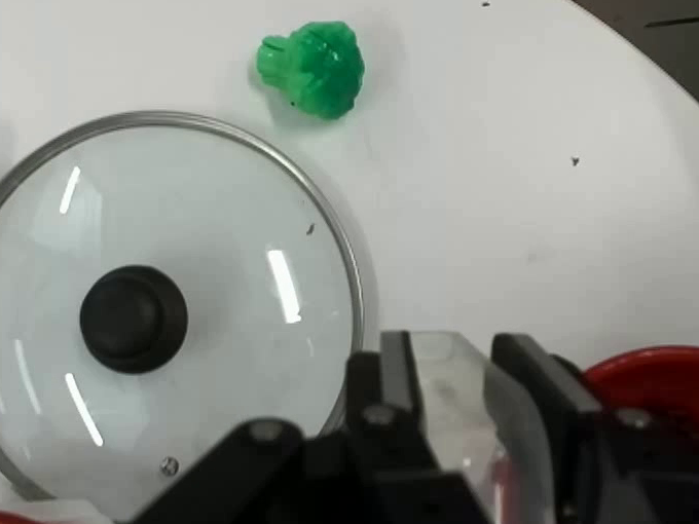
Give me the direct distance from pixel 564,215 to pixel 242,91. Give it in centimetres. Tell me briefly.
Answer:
Approximately 20.2 centimeters.
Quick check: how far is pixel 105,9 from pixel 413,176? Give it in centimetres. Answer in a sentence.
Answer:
My estimate is 21.7 centimeters.
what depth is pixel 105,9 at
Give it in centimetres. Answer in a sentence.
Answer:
Pixel 105,9 sits about 46.8 centimeters away.
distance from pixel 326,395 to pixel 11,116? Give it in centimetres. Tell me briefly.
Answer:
Just about 26.0 centimeters.
